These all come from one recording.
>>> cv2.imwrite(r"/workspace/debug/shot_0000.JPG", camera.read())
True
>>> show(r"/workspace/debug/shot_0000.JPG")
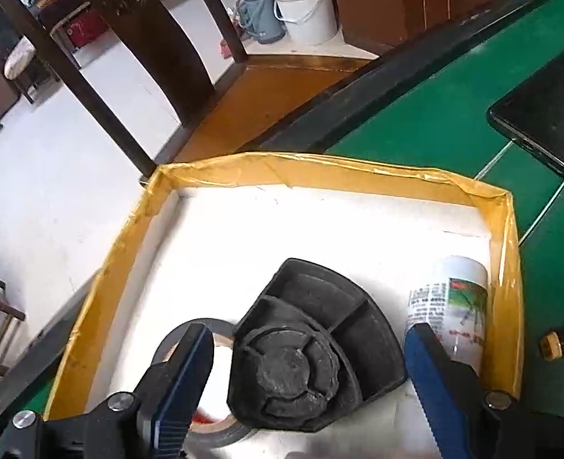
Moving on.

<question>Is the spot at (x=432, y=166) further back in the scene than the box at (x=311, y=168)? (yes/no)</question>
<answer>Yes</answer>
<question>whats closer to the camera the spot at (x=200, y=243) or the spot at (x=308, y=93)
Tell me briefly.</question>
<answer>Should be the spot at (x=200, y=243).</answer>
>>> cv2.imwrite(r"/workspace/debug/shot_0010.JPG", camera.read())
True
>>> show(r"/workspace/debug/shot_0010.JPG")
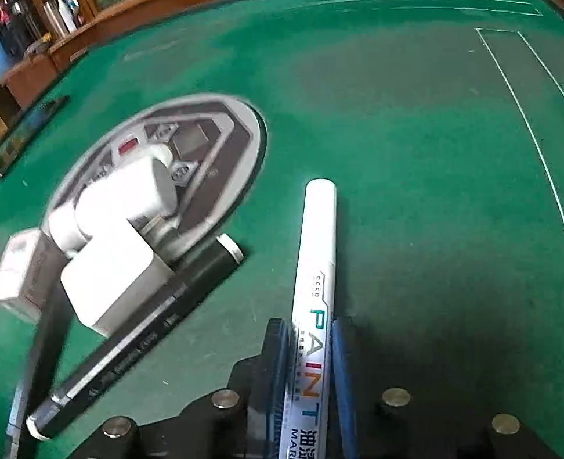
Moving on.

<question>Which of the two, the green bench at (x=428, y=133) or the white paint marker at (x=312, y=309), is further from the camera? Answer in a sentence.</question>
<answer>The green bench, it's more distant.</answer>
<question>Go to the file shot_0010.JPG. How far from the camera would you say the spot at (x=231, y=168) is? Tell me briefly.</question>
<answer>About 212 millimetres.</answer>
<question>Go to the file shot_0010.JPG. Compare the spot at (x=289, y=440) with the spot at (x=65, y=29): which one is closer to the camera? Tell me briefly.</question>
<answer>The spot at (x=289, y=440), I think.</answer>
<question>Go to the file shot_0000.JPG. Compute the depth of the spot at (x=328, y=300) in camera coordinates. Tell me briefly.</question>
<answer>136 millimetres.</answer>
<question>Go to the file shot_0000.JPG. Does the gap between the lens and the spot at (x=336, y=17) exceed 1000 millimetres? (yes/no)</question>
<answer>Yes</answer>
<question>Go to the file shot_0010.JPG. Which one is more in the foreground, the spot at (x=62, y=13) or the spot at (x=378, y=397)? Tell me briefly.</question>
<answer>Looks like the spot at (x=378, y=397).</answer>
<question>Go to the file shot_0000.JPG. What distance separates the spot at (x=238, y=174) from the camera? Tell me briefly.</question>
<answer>Maybe 178 millimetres.</answer>
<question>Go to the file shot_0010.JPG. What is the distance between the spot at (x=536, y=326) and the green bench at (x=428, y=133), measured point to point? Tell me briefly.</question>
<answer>Best guess: 124 millimetres.</answer>
